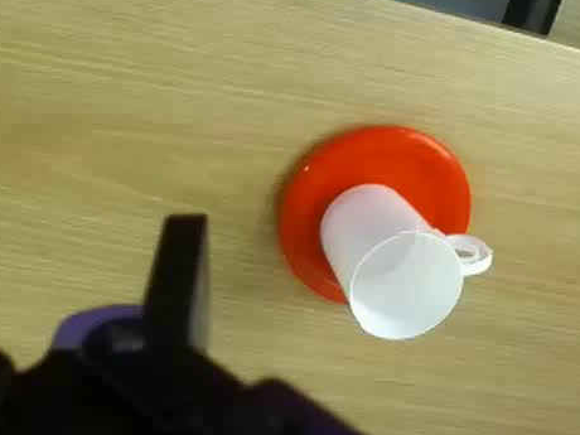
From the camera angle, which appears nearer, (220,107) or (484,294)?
(220,107)

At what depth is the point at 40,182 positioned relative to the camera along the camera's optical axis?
0.577m

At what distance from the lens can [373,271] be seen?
56.0 cm

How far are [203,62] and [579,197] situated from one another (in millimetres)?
295

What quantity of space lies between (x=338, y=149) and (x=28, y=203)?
0.656 feet

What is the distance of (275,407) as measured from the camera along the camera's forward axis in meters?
0.097

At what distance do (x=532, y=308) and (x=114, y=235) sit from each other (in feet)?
1.047

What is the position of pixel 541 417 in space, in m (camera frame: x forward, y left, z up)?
(0.755, -0.201, -0.159)

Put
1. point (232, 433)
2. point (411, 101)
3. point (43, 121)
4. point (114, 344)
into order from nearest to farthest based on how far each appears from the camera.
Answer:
point (232, 433) < point (114, 344) < point (43, 121) < point (411, 101)

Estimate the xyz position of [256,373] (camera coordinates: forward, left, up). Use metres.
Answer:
(0.679, 0.024, -0.112)

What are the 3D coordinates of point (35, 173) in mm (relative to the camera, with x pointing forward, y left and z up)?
(574, 158, 28)

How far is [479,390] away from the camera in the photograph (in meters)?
0.730

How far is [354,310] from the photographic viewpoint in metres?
0.571

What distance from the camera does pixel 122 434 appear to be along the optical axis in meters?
0.112

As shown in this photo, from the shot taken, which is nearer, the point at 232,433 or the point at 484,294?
the point at 232,433

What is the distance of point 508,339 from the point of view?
28.12 inches

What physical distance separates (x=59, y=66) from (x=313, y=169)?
0.570 feet

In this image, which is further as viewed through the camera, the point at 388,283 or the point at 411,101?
the point at 411,101

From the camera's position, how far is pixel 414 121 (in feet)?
2.023

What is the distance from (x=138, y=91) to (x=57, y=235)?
0.357ft

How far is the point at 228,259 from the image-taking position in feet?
2.071

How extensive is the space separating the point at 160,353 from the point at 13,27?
0.460 m

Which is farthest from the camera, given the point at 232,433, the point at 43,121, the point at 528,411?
the point at 528,411
